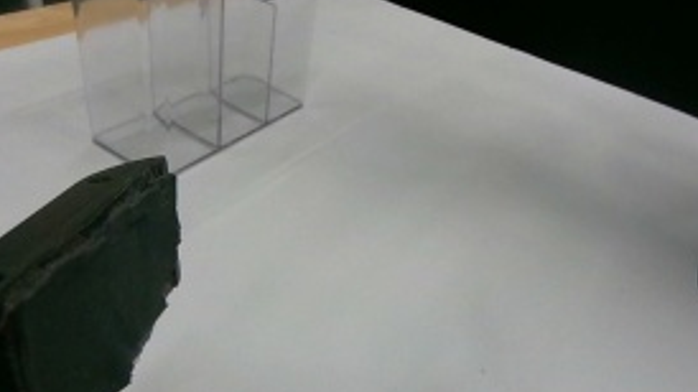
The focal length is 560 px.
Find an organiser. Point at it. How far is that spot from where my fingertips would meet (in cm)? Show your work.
Where the fingertips would meet: at (434, 200), depth ≈ 11.4 cm
Organiser: at (194, 14), depth ≈ 26.3 cm
Ahead = object depth - fingertip depth = 26.3 - 11.4 = 14.9 cm
Right of the fingertips ≈ -10.1 cm
Down from the fingertips ≈ -7.9 cm
Straight-line distance = sqrt(ahead^2 + right^2 + down^2) = sqrt(14.9^2 + (-10.1)^2 + (-7.9)^2) = 19.7 cm
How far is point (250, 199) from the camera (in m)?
0.297
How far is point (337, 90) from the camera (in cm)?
41.5
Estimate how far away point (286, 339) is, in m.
0.228
